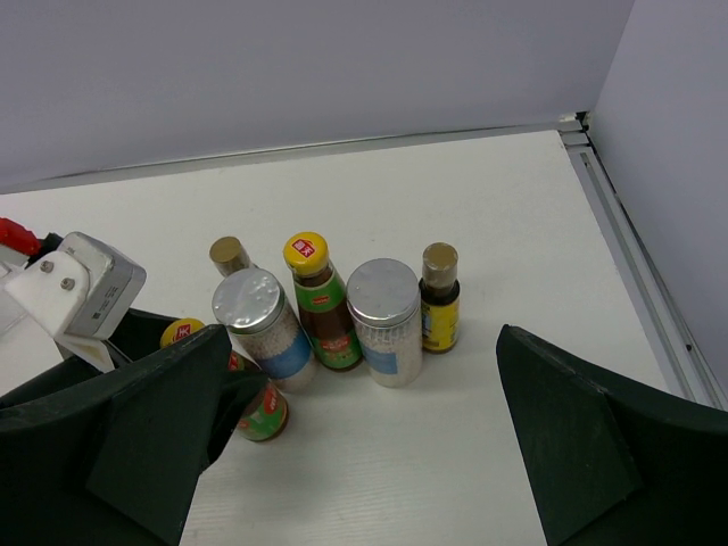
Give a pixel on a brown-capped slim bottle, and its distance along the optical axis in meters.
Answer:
[440,298], 0.383 meters

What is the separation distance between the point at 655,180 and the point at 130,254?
2.176 feet

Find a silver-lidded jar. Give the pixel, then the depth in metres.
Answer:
[256, 324], 0.347 metres

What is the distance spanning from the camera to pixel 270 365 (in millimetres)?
403

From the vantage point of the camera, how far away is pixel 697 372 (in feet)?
1.494

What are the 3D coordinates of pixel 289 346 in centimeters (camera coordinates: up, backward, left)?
(-6.6, -39.3, 6.2)

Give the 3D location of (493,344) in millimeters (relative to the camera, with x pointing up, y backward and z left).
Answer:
(-76, -466, -139)

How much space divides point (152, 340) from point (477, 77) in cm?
52.5

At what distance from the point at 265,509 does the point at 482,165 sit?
486mm

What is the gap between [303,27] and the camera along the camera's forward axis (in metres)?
0.543

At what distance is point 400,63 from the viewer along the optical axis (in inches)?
23.13

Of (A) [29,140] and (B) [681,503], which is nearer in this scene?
(B) [681,503]

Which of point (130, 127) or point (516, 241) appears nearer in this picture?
point (516, 241)

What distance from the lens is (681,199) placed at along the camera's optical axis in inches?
18.81

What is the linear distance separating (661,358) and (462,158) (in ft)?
1.119

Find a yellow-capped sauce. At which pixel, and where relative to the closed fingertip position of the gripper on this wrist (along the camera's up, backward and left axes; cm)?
[319,300], offset (-0.3, -20.9, 3.3)

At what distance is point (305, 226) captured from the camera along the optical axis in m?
0.586

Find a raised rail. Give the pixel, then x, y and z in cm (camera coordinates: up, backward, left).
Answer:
(637, 262), at (1.1, -52.5, -32.8)

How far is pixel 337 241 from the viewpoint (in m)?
0.566

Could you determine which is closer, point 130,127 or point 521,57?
point 521,57

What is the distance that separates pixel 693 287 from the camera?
1.561 feet
